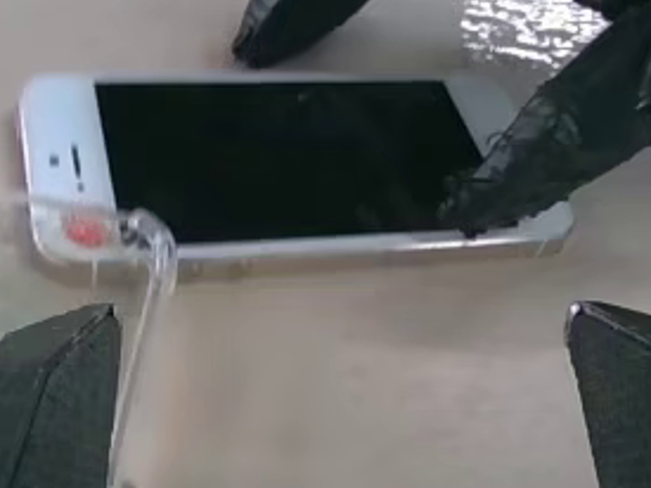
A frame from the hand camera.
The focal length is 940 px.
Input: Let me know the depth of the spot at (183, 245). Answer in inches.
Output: ~6.9 in
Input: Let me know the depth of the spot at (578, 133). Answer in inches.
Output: ~6.9 in
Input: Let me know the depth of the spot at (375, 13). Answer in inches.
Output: ~9.8 in
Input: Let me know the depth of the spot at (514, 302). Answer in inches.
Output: ~7.4 in
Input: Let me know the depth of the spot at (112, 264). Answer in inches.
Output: ~6.7 in
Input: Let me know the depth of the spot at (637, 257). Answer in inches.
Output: ~8.0 in
